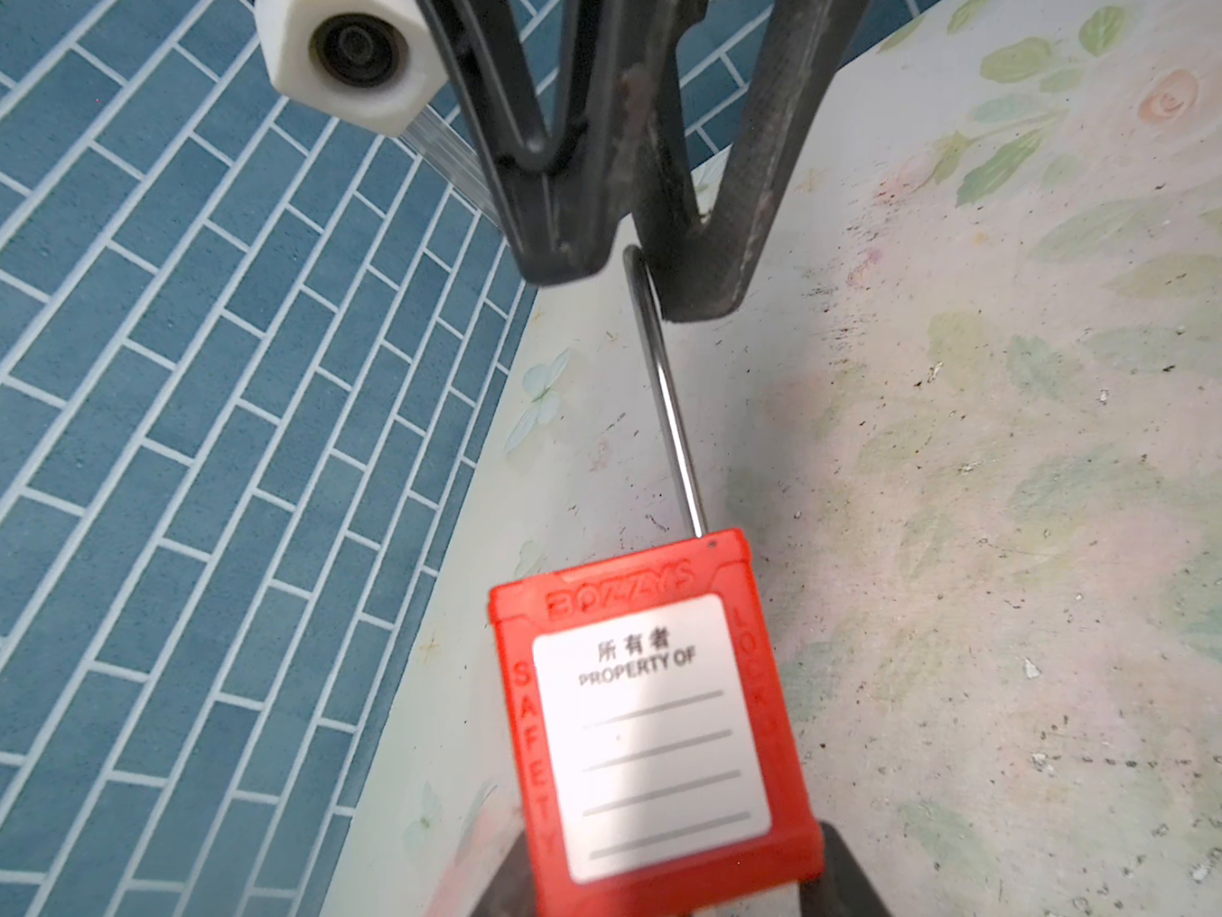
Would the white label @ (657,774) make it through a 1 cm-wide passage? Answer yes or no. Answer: no
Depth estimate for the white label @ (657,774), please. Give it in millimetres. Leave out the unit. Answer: 80
